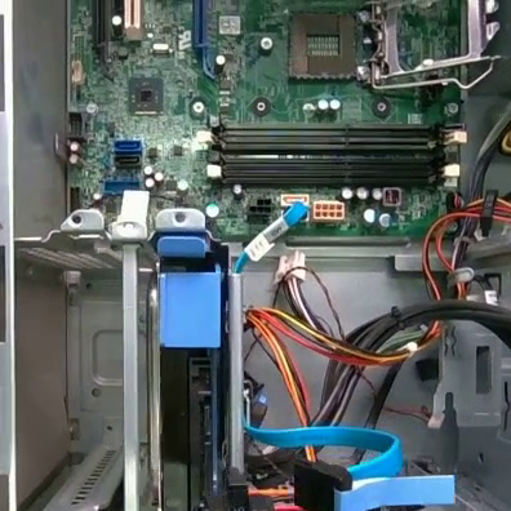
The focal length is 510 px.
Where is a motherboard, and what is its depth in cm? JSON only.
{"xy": [235, 109], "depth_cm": 31.5}
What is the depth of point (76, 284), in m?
0.33
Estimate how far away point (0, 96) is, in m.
0.17
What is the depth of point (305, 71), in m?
0.31
